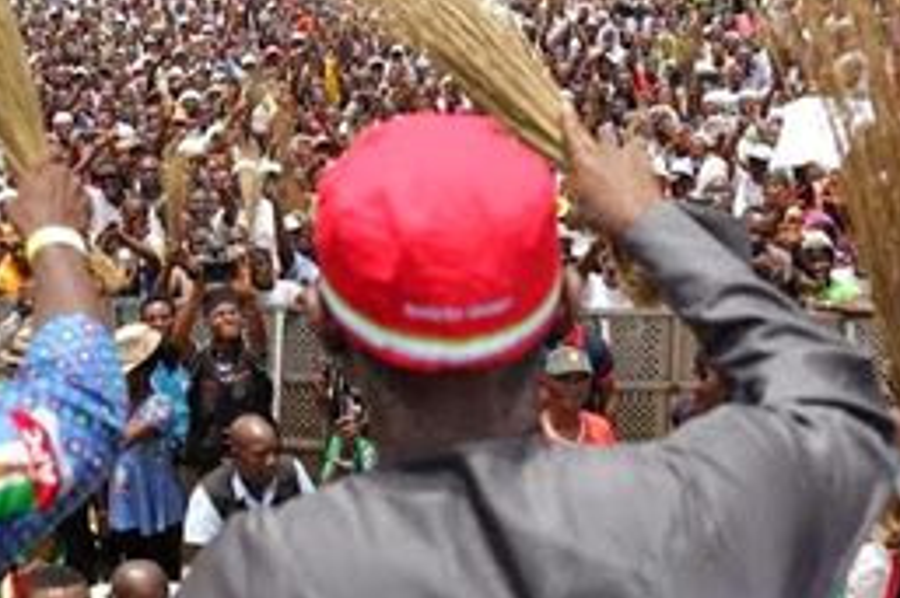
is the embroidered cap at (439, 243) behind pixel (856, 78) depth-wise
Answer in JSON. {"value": false}
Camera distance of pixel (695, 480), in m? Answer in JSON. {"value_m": 1.440}
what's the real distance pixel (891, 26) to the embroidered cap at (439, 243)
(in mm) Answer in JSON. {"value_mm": 680}
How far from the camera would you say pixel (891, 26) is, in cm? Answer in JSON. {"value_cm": 188.0}
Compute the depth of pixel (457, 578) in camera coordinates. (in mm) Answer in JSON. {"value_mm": 1408}
